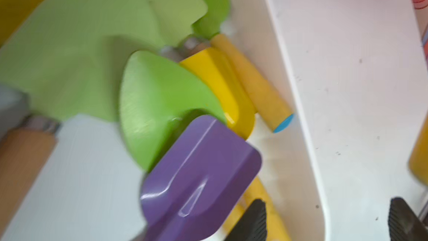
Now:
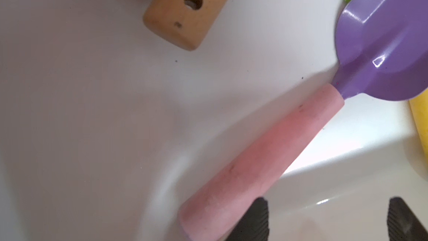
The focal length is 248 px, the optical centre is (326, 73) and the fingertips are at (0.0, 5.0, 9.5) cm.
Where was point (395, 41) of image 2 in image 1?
[197, 189]
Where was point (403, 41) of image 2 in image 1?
[205, 186]
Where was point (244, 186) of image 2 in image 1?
out of view
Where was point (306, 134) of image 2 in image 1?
out of view
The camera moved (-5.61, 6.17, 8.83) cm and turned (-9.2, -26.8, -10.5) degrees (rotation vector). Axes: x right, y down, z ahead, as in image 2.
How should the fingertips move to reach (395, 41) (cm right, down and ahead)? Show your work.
In image 1: (197, 189)
Lens distortion: small
With the camera's turn undone = (197, 189) rotated by (9.2, 26.8, 10.5) degrees = (314, 121)
Shift in x = 314 - 395 = -81 px
Pixels from centre = 314 - 326 = -12 px
Depth = (focal length * move right - pixels from centre * move ahead) / shift = (248 * (-5.61) - (-12) * 8.83) / (-81) = (-1391.28 - (-105.96)) / (-81) = -1285.32 / (-81) = 15.9 cm
Right of the camera = (x - centre x) * depth / focal length = (395 - 326) * 15.9 / 248 = 4.4 cm
Down from the camera = (y - centre y) * depth / focal length = (41 - 73) * 15.9 / 248 = -2.1 cm
From the fingertips = (right, down, depth) - fingertips = (4.4, -2.1, 15.9) - (0.0, 5.0, 9.5) = (4.4, -7.1, 6.4) cm
Would the fingertips close on that exact spot? no
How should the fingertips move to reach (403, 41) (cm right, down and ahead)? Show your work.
In image 1: (205, 186)
Lens distortion: small
With the camera's turn undone = (205, 186) rotated by (9.2, 26.8, 10.5) degrees = (320, 121)
Shift in x = 320 - 403 = -83 px
Pixels from centre = 320 - 326 = -6 px
Depth = (focal length * move right - pixels from centre * move ahead) / shift = (248 * (-5.61) - (-6) * 8.83) / (-83) = (-1391.28 - (-52.98)) / (-83) = -1338.3 / (-83) = 16.1 cm
Right of the camera ≈ 5.0 cm
Down from the camera ≈ -1.9 cm
From the fingertips = (right, down, depth) - fingertips = (5.0, -1.9, 16.1) - (0.0, 5.0, 9.5) = (5.0, -6.9, 6.6) cm
Would the fingertips close on that exact spot? no
